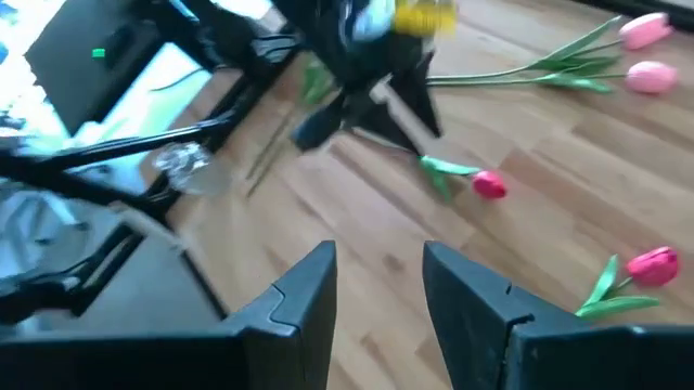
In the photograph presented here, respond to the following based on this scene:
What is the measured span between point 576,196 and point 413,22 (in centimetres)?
33.3

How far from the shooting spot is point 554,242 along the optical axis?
0.434 meters

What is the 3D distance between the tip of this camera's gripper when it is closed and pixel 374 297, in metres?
0.415

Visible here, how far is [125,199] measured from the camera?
65.6 cm

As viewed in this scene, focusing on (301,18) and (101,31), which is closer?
(301,18)

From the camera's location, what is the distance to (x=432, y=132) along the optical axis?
13.50 inches

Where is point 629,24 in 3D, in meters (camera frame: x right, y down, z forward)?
(0.359, -0.223, 0.455)

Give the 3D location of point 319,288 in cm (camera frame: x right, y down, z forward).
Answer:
(-0.7, 1.9, 7.2)

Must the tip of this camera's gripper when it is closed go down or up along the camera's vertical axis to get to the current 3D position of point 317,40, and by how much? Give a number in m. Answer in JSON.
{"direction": "up", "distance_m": 0.142}

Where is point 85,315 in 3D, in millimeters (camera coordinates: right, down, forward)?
(-572, 257, 741)

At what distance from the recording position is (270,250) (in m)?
0.601

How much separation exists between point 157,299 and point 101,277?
0.174 m

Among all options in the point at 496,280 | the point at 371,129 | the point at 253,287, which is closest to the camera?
the point at 496,280

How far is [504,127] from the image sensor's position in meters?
0.505

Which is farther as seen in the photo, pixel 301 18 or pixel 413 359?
pixel 413 359

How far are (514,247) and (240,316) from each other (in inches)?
17.81

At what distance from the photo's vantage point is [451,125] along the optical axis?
540mm

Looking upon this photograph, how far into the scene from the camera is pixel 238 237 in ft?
2.093

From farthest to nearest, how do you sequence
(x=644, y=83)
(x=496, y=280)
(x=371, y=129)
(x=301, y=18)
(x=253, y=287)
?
(x=253, y=287), (x=644, y=83), (x=371, y=129), (x=301, y=18), (x=496, y=280)

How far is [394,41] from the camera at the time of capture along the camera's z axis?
0.812 ft

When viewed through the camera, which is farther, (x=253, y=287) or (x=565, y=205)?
(x=253, y=287)

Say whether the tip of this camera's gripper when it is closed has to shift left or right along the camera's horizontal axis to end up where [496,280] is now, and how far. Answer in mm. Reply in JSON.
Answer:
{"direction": "right", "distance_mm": 21}

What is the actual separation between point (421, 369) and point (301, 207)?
0.309m

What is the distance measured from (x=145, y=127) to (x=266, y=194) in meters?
0.449

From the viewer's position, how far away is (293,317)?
60mm

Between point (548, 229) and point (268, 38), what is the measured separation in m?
0.614

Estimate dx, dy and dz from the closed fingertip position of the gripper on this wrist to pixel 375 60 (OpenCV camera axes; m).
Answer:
(0.006, -0.124, 0.165)
